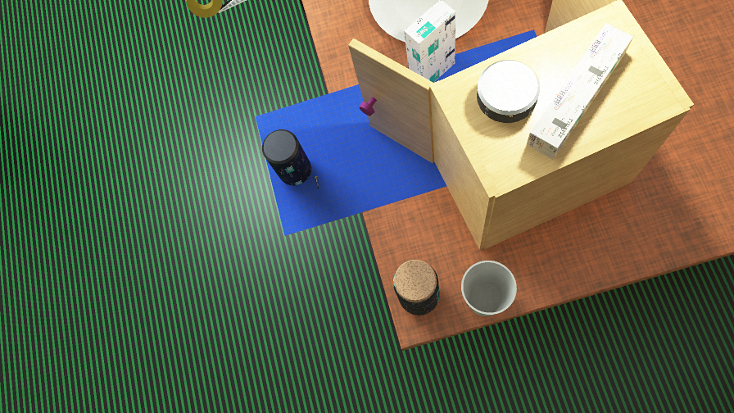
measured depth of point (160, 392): 1.76 metres
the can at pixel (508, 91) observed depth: 0.88 metres
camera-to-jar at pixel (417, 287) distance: 1.01 metres
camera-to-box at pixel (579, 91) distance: 0.86 metres
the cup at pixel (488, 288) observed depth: 1.13 metres
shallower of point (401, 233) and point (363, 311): Point (401, 233)
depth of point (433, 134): 1.09 metres
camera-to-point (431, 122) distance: 1.05 metres
